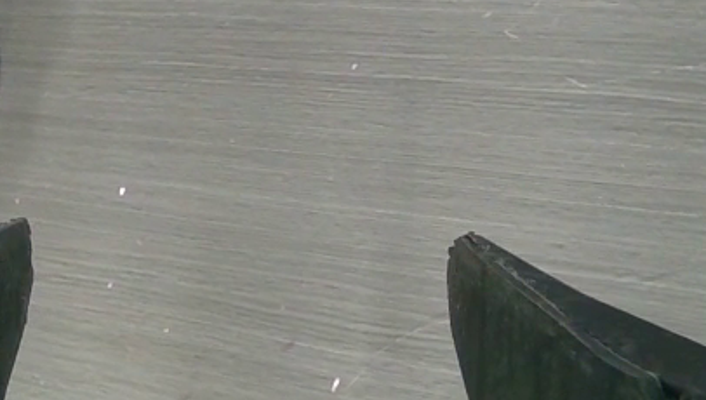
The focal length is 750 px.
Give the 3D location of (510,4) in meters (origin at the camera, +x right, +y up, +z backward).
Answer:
(0.095, 0.120, -0.472)

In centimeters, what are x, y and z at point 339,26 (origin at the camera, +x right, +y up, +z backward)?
(-1.0, 11.2, -48.7)

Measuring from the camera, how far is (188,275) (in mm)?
475

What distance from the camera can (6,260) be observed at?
129 mm

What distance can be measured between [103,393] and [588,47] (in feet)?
1.202

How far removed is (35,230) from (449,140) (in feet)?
0.929

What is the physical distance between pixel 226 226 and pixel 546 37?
0.746 feet

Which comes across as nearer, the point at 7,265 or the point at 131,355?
the point at 7,265

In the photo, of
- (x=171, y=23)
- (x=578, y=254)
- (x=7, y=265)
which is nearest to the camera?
(x=7, y=265)

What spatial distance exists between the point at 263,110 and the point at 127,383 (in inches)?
7.68

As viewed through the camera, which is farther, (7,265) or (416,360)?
(416,360)

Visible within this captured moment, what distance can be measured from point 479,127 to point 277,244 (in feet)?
0.463

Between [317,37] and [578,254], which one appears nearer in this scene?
[578,254]

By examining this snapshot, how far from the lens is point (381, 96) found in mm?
474

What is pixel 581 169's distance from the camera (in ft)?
1.476

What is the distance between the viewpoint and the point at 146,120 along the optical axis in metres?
0.497

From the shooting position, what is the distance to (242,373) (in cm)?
46.0

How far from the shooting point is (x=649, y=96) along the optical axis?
451 millimetres

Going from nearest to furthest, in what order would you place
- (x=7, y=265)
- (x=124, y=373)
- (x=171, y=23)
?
(x=7, y=265), (x=124, y=373), (x=171, y=23)

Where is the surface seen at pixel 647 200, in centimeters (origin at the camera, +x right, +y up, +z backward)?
(16.0, 0.0, -44.2)

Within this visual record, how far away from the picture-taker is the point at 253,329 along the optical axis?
46.4cm

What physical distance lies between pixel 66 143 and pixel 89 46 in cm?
7.2

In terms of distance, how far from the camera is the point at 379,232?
46.2 cm
